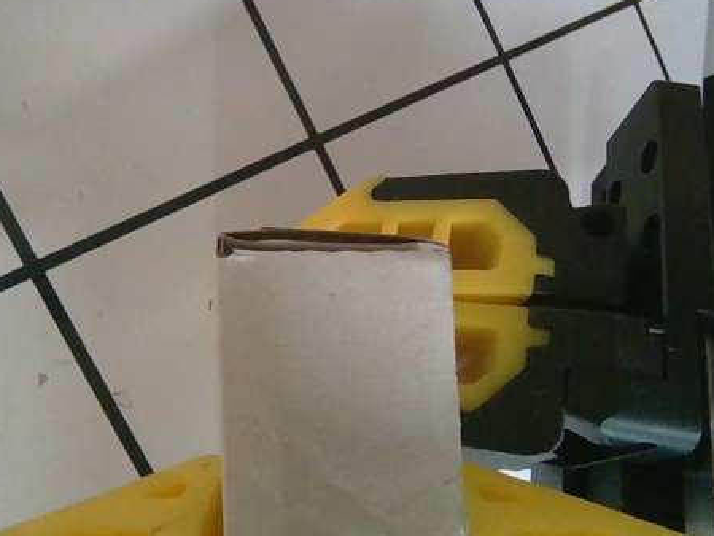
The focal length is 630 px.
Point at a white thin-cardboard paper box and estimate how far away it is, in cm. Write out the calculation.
Pixel: (345, 528)
Endpoints: (223, 439), (459, 432)
Size in the image = √((459 − 223)² + (439 − 432)²) = 236 px
Actual size ≈ 2.6 cm
Distance from the camera = focal length × actual size / size in the image = 630 × 2.6 / 236 = 6.9 cm
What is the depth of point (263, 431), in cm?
6.9
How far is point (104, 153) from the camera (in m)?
0.19
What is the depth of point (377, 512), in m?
0.07
